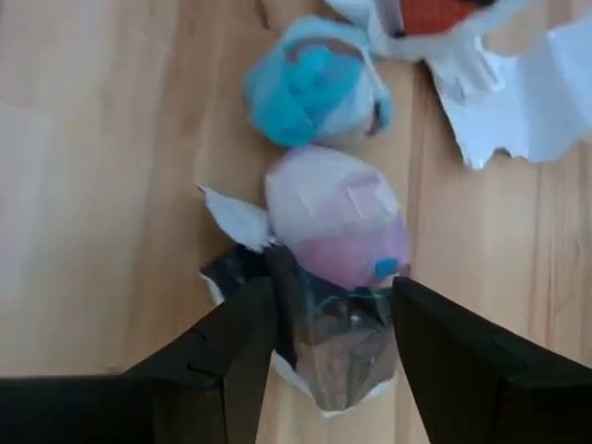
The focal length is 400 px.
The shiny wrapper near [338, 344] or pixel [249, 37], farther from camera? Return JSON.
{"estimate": "pixel [249, 37]"}
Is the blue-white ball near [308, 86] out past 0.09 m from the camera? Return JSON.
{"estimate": true}
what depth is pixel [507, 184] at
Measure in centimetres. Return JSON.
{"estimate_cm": 18.3}
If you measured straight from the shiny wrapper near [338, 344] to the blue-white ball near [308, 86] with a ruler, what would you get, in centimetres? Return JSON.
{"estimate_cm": 7.8}
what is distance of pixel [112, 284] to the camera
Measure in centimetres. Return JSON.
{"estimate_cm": 12.1}
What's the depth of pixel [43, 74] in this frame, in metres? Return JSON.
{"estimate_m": 0.120}
